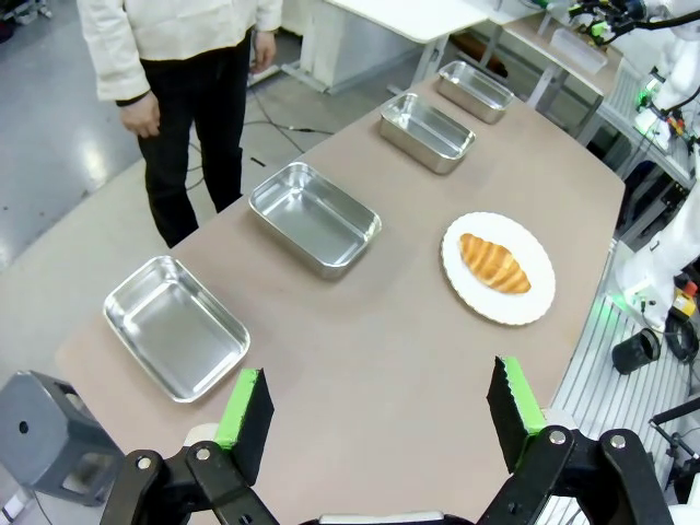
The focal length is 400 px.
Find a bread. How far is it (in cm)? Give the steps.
Location: (493, 265)
Edges: (462, 234), (521, 293)
Size in pixels = sqrt((521 - 462)^2 + (293 - 234)^2) = 83 px
True size: about 14.1 cm
Distance = focal length * true size / size in pixels = 400 * 14.1 / 83 = 68.0 cm
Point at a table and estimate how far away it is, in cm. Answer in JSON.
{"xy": [362, 362], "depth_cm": 53.6}
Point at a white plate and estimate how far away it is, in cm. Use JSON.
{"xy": [531, 312], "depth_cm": 61.3}
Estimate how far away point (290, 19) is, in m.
2.32
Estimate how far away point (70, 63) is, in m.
2.05
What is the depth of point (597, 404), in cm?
72.5
